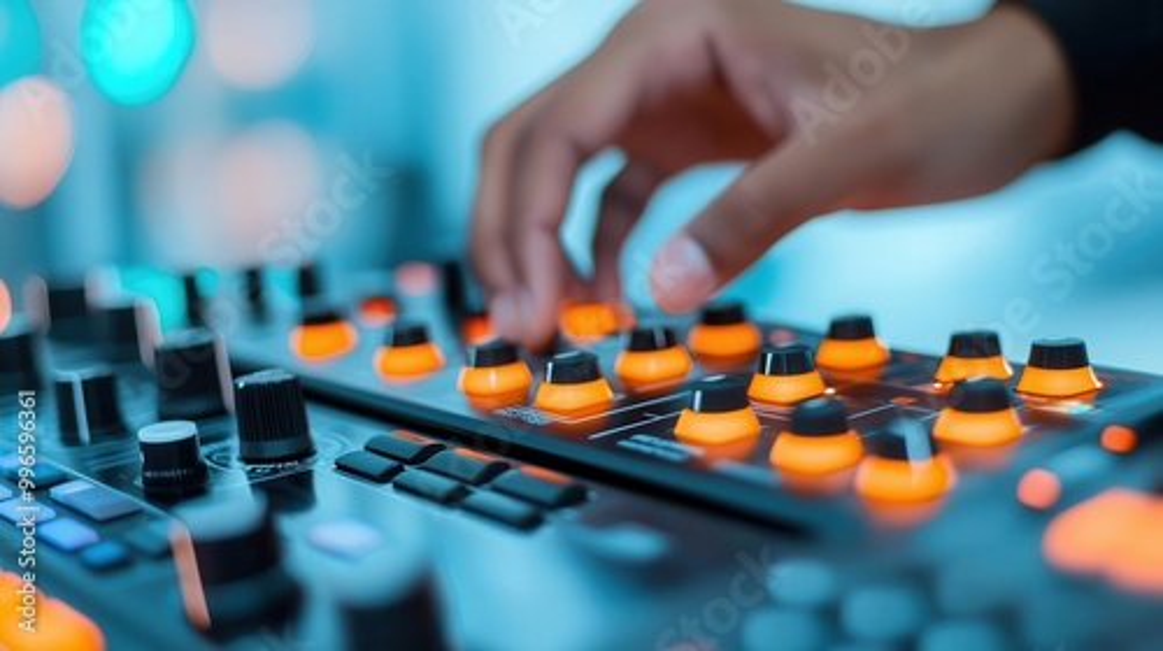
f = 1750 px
The camera depth at the black knob at (231, 563) is 13 inches.
The estimated depth of the orange and black knob at (903, 466) from the camera is 14 inches.
The camera sees pixel (996, 533) at a depth of 13 inches.
